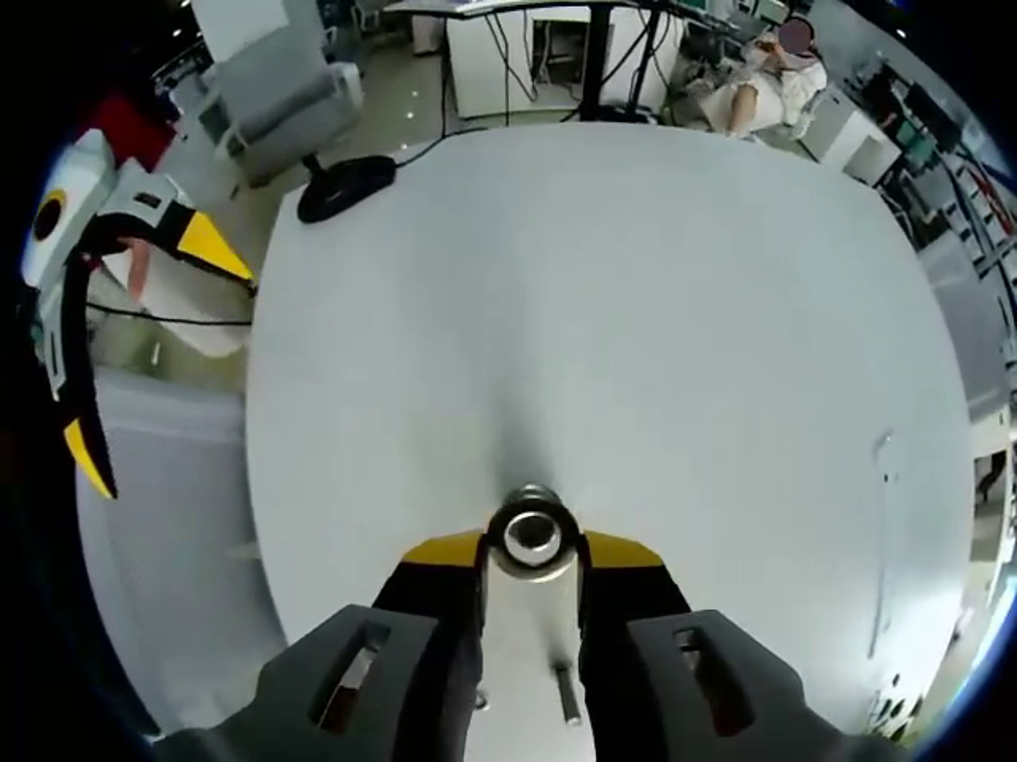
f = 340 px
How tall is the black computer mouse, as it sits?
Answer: 3.3 centimetres
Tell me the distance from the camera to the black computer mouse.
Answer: 24.3 centimetres
